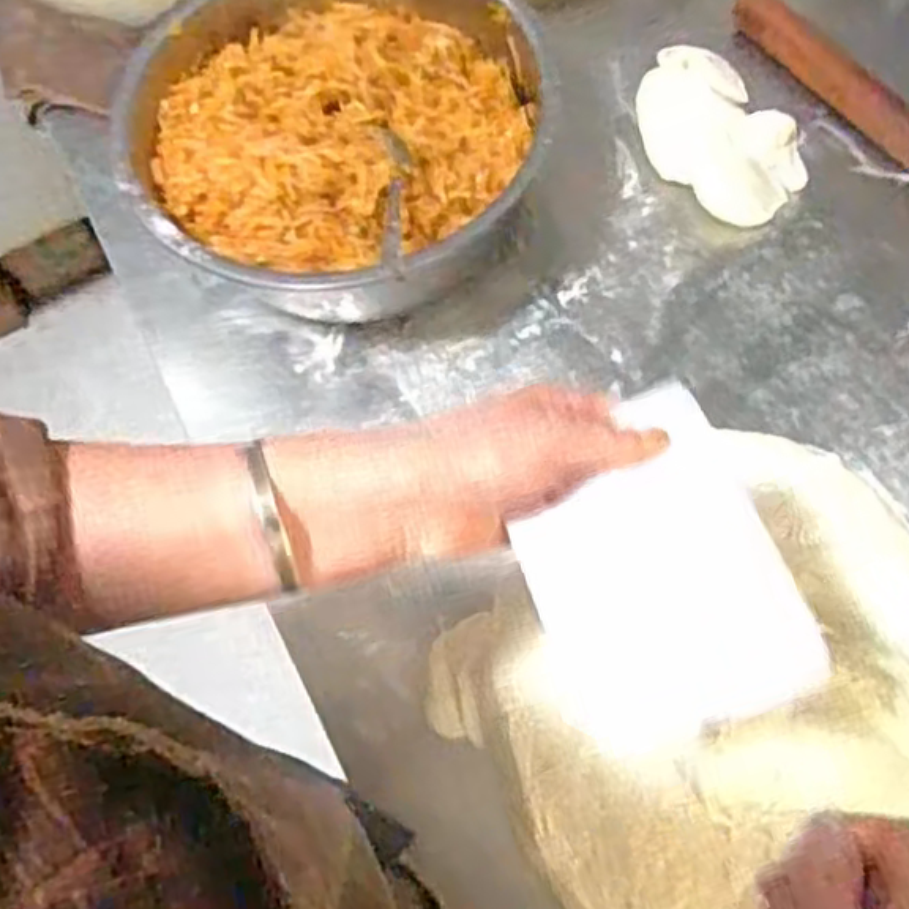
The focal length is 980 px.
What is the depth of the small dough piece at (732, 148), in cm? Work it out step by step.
Edge pixels: (643, 75), (791, 202)
Physical size ≈ 15.0 cm
Size in pixels = √((791 - 643)² + (202 - 75)²) = 195 px
Depth = focal length · physical size / size in pixels = 980 · 15.0 / 195 = 75.4 cm
